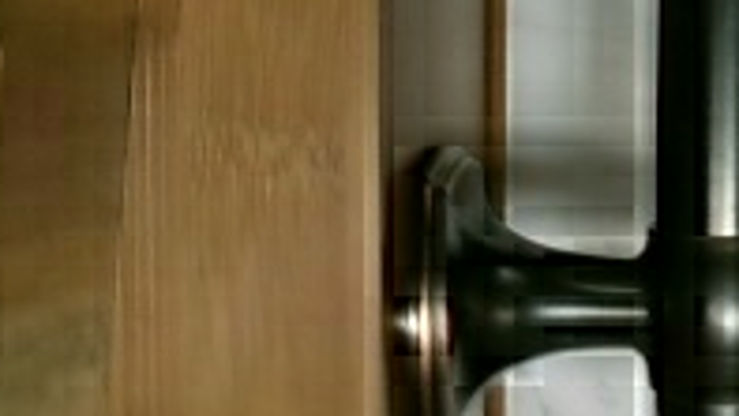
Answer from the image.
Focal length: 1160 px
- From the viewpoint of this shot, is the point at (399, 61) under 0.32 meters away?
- yes
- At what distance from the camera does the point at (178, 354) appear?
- 16.3 centimeters
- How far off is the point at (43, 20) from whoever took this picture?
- 13.8 centimeters
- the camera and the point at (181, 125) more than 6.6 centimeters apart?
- yes
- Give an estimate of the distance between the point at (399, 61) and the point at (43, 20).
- 4.8 centimeters
